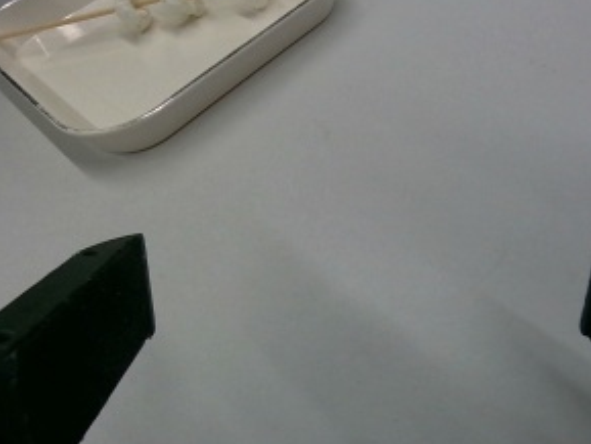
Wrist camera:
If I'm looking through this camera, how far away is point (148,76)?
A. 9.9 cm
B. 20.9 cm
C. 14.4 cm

B

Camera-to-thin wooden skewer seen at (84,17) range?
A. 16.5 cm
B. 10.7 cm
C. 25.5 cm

C

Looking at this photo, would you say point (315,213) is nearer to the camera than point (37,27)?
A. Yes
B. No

A

